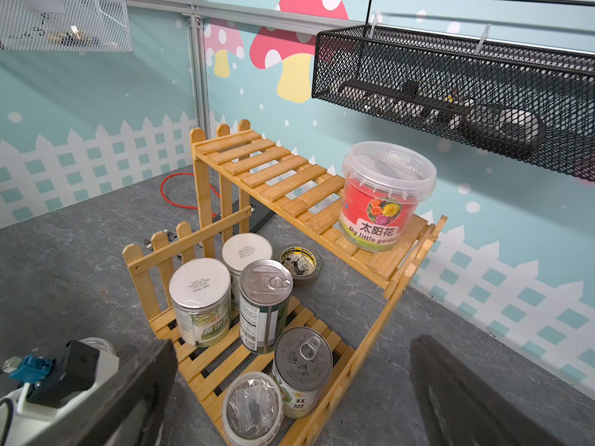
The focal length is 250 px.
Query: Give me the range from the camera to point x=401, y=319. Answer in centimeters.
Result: 51.2 centimeters
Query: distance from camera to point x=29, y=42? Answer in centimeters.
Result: 39.8 centimeters
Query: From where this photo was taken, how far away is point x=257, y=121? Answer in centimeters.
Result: 72.7 centimeters
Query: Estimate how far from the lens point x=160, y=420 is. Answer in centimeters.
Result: 8.8 centimeters
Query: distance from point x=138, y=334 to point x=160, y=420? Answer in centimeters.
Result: 40.3 centimeters
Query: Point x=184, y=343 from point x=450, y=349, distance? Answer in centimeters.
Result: 47.4 centimeters
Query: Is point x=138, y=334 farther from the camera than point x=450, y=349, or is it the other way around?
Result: point x=450, y=349
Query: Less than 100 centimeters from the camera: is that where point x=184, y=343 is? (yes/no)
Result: yes
